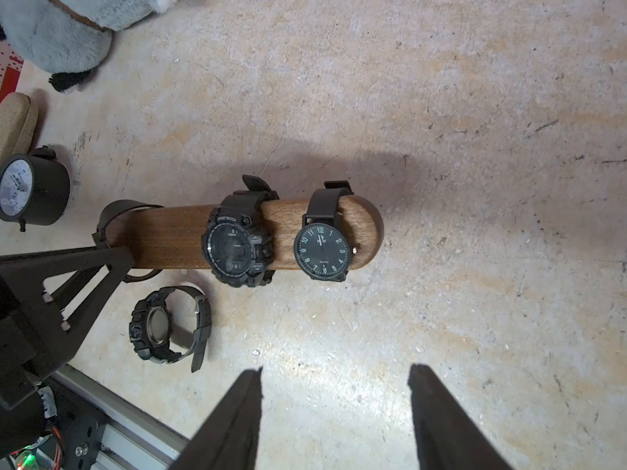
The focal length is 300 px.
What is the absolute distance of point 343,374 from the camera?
0.281m

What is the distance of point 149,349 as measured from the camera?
1.008 ft

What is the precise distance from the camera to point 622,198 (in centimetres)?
21.4

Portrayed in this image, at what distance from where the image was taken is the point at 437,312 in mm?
255

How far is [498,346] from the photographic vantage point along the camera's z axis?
0.237 meters

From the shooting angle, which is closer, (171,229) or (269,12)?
(171,229)

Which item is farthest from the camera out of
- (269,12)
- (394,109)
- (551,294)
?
(269,12)

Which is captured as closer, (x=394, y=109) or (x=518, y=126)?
(x=518, y=126)

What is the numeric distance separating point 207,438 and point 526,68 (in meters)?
0.325

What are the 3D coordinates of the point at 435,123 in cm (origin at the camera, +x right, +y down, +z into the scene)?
(11.5, -9.7, 26.7)

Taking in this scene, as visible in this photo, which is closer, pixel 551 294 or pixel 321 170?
pixel 551 294

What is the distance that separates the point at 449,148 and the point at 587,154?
0.342 feet

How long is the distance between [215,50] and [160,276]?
263 millimetres

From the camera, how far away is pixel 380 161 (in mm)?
283

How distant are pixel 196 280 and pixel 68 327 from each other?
0.465 ft

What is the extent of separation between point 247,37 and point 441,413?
15.55 inches

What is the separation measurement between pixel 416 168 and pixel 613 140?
150 mm

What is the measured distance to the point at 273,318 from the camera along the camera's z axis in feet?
1.018

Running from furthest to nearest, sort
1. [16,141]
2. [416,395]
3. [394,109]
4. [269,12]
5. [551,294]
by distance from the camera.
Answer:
[16,141] > [269,12] > [394,109] > [551,294] > [416,395]

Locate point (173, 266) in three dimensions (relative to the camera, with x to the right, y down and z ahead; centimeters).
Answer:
(-11.8, 2.4, 26.2)

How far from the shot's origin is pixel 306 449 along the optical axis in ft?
0.946

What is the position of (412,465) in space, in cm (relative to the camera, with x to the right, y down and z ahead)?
(8.5, 18.1, 25.5)

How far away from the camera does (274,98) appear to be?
33.1 centimetres
